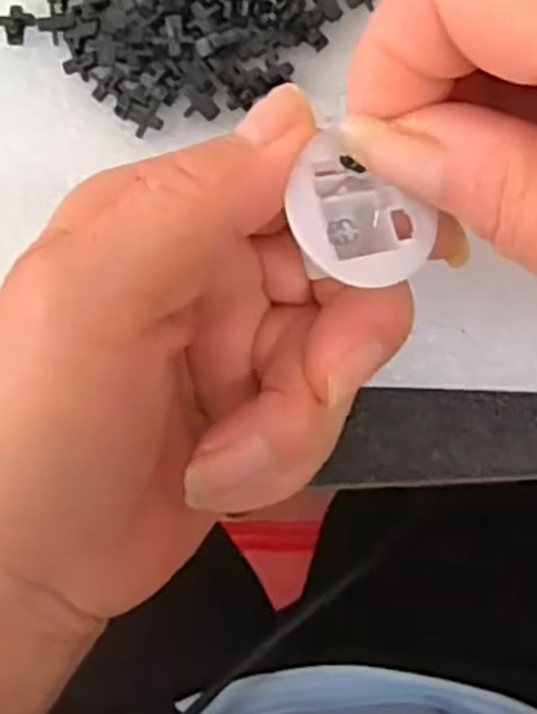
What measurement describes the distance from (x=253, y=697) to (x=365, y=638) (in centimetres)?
5.4

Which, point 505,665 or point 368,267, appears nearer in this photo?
point 368,267

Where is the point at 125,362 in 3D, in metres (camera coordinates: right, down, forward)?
(-0.025, 0.001, 0.155)

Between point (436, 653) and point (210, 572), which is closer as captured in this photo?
point (436, 653)

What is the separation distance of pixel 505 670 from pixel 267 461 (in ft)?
0.829

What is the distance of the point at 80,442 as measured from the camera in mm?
158

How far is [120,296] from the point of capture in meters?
0.152

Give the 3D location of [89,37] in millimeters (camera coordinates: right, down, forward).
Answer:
(-49, -88, 232)

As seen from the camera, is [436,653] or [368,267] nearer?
[368,267]

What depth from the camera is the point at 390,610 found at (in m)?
0.388

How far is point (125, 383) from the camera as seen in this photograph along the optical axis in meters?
0.157

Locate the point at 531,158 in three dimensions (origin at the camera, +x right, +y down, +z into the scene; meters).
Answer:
(0.043, -0.033, 0.139)

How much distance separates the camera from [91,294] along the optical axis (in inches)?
5.97

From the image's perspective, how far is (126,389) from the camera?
157 mm

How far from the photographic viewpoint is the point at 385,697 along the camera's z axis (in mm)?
368

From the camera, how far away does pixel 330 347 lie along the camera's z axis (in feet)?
0.568

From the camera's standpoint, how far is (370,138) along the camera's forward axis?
154 millimetres

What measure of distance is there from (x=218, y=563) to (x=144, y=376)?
341 mm

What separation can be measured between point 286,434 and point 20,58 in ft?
0.440

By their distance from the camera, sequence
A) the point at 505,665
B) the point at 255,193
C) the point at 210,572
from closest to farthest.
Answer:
the point at 255,193
the point at 505,665
the point at 210,572

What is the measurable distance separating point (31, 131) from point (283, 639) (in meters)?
0.237

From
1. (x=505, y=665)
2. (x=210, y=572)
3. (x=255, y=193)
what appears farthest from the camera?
(x=210, y=572)
